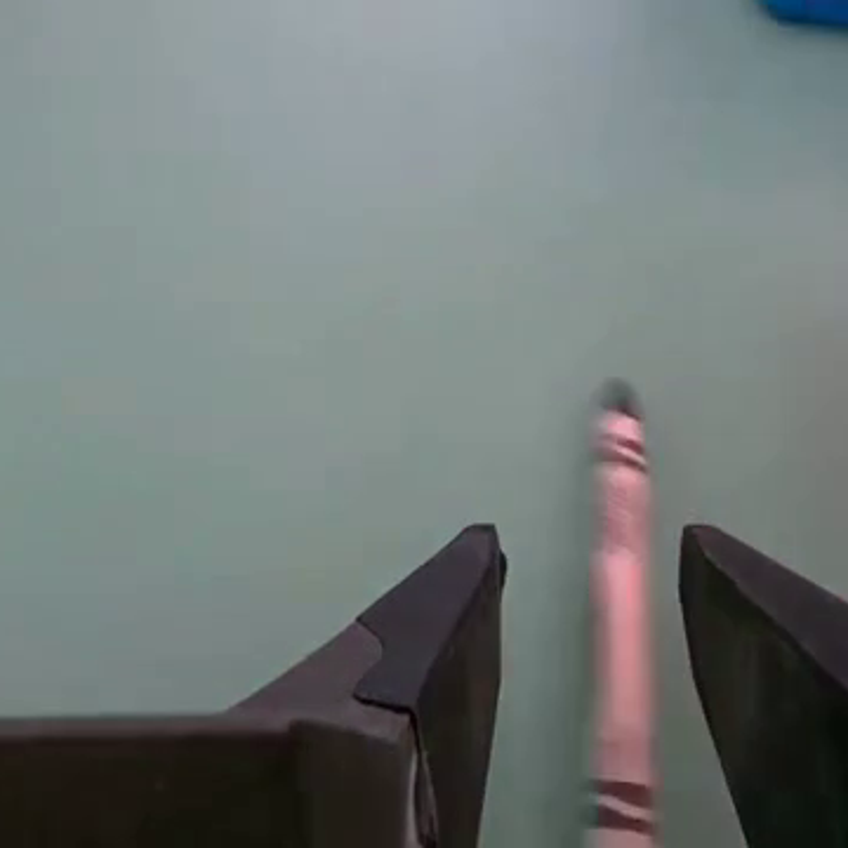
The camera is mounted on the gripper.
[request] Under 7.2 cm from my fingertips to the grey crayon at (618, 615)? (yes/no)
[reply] Yes.
